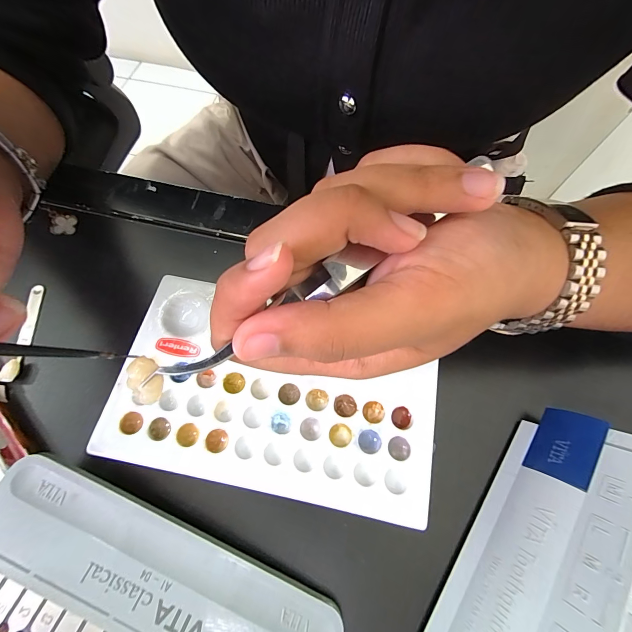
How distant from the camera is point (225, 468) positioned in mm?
137

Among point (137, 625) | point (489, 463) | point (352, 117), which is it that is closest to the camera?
point (137, 625)

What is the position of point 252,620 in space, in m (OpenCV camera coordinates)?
(-0.024, 0.116, 0.118)

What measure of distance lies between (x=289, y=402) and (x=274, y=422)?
0.038 ft

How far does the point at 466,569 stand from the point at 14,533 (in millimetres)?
179

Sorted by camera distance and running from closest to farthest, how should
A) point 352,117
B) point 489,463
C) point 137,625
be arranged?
point 137,625, point 489,463, point 352,117

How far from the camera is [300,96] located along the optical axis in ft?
0.635

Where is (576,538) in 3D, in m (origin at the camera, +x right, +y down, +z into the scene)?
(0.094, 0.080, 0.113)

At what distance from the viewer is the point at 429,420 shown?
0.479ft

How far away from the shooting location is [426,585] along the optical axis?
5.11 inches

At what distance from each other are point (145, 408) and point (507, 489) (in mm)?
168

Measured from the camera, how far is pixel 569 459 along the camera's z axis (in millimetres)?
129

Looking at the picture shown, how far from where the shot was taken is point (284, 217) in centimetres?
8.5

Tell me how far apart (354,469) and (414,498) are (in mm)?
27

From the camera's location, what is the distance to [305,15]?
0.512ft

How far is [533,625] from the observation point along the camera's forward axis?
0.105 m

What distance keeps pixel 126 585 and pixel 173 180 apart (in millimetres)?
364

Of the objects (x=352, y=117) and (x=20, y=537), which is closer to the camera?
(x=20, y=537)

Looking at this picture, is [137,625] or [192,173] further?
[192,173]

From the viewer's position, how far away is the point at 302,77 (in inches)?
7.08

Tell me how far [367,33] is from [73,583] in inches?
10.60

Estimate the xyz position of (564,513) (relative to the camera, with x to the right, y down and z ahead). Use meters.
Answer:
(0.095, 0.076, 0.119)
